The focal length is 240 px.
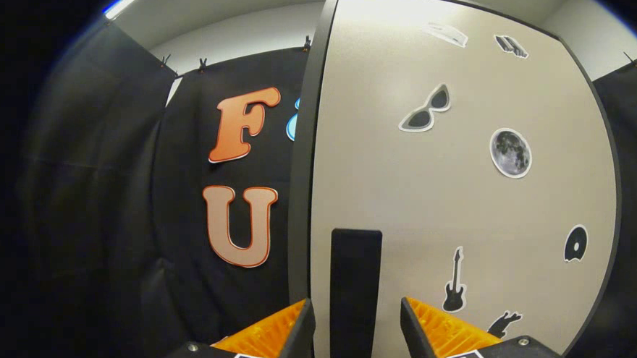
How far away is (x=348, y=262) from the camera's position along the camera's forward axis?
0.544 feet

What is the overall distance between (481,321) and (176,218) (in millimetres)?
963

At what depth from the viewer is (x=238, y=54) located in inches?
40.13

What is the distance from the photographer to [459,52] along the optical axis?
181 millimetres

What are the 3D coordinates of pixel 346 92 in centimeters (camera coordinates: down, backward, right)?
(-8.7, -19.5, 2.1)

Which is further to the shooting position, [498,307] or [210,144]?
[210,144]

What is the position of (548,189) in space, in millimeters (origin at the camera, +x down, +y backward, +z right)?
(3, -144, 212)

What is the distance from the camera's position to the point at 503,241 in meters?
0.148

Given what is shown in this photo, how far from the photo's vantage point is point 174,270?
2.473 feet

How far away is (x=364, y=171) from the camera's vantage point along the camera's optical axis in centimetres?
18.1

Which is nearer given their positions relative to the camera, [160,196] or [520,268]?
[520,268]

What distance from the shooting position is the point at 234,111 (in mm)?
830

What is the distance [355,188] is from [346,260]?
6.4 cm

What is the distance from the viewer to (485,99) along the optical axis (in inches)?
6.68

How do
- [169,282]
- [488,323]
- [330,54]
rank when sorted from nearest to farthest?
[488,323], [330,54], [169,282]

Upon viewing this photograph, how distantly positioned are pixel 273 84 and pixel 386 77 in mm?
745

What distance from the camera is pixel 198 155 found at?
2.712ft

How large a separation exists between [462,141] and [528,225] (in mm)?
107

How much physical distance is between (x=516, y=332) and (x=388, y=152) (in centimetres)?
23.7

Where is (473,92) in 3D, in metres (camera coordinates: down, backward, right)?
(-0.099, -0.173, 0.138)

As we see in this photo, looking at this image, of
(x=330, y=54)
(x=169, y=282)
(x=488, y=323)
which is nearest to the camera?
(x=488, y=323)

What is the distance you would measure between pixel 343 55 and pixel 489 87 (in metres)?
0.147

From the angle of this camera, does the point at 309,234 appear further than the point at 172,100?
No
